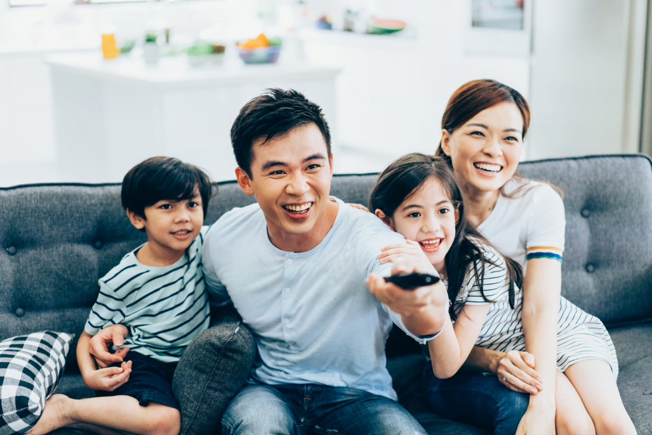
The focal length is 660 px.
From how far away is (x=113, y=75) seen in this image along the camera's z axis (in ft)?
12.1

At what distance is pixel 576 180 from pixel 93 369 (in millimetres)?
1463

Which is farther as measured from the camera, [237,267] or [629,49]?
[629,49]

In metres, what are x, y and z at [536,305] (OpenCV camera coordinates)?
(0.51, 0.21, 1.58)

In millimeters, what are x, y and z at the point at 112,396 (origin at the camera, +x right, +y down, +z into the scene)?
(-493, 412, 1502)

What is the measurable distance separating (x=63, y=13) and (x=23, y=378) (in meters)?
5.66

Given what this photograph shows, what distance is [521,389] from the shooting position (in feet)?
4.80

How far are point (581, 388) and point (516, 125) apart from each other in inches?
25.7

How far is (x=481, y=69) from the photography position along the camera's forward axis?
4.64 metres

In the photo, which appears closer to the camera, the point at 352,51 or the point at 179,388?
the point at 179,388

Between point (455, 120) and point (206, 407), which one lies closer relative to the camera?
point (206, 407)

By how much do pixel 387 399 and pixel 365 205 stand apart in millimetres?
592

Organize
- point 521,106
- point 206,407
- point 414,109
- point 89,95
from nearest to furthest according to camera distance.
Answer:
1. point 206,407
2. point 521,106
3. point 89,95
4. point 414,109

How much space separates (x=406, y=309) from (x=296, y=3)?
6303 mm

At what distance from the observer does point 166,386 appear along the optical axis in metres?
1.52

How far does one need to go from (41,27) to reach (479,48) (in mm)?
4102

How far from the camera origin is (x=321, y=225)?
148cm

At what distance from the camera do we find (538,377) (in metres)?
1.46

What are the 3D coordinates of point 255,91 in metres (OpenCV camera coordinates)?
(-0.38, -0.69, 3.59)

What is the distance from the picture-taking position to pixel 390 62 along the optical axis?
5560 millimetres

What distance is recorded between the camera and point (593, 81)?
118 inches

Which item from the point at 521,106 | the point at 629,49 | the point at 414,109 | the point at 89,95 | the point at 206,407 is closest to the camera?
the point at 206,407

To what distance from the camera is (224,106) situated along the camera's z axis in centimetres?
350
